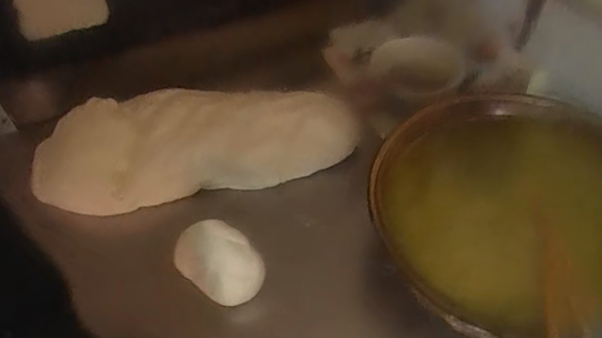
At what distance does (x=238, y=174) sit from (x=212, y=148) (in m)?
0.039

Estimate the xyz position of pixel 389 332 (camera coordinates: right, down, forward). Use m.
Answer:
(0.080, 0.148, 0.441)

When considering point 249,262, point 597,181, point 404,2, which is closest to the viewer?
point 249,262

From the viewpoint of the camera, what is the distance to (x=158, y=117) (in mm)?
514

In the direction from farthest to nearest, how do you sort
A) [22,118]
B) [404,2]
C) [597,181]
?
[404,2], [22,118], [597,181]

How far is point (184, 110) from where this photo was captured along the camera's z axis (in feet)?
1.716

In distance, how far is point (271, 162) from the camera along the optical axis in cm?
51.3

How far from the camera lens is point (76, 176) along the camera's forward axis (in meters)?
0.510

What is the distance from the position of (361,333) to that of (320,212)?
123mm

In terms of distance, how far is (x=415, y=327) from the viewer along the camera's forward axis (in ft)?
1.423

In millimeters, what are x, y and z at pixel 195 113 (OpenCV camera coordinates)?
(-112, -59, 519)

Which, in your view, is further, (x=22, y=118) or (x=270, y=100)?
(x=22, y=118)

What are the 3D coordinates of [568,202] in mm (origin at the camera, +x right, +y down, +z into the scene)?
(269, 34, 491)

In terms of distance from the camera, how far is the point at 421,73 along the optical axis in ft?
2.041

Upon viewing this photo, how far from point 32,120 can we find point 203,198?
0.299 meters

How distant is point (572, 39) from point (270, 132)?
31.1cm

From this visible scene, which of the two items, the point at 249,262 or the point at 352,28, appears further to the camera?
the point at 352,28

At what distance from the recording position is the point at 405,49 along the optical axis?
0.635m

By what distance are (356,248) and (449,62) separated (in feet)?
0.895

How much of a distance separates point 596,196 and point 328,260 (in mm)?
267

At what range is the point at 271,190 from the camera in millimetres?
521

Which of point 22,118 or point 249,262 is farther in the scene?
point 22,118

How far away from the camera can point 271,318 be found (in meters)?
0.462
